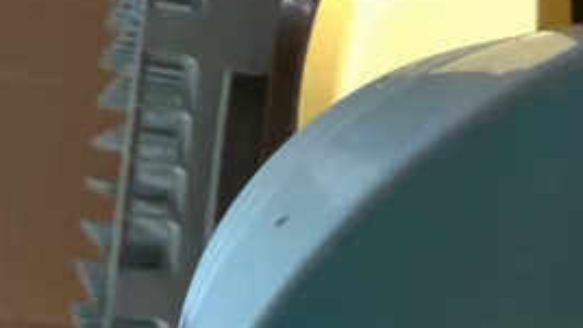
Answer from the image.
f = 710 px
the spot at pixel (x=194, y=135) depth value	0.505 m
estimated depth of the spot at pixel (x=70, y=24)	1.062 m
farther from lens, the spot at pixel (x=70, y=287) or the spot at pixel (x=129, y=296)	The spot at pixel (x=70, y=287)
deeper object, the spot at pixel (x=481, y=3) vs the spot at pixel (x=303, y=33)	The spot at pixel (x=303, y=33)
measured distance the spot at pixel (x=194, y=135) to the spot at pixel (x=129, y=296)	0.123 m
